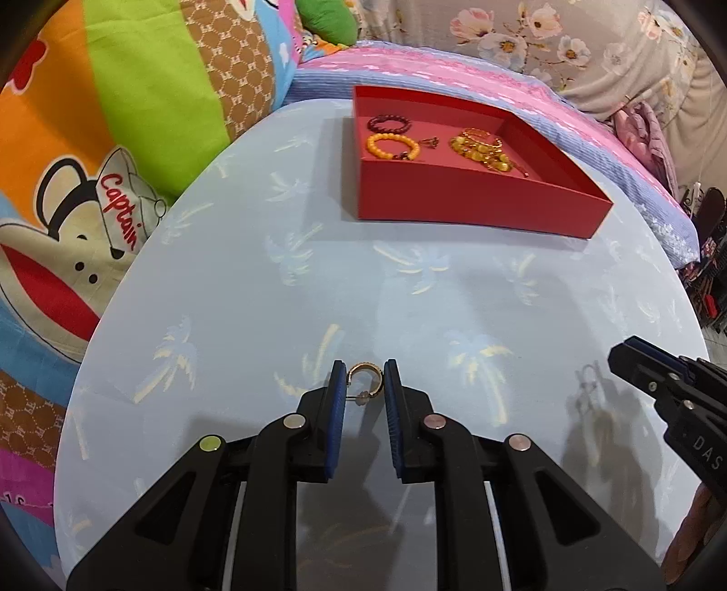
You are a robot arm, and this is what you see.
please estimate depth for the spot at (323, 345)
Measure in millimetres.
140
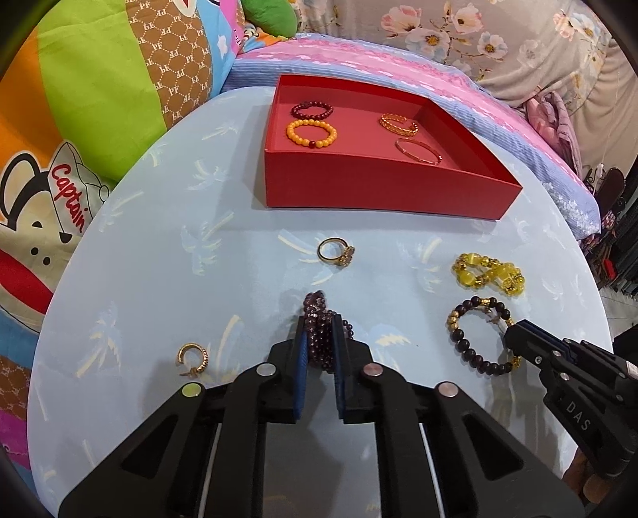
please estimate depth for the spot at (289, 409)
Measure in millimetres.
64
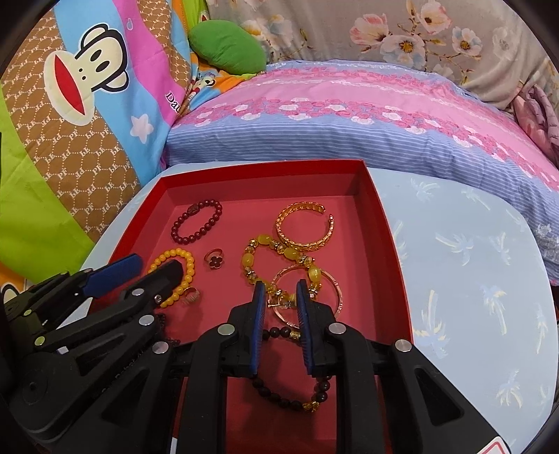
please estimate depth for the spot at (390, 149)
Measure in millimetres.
273
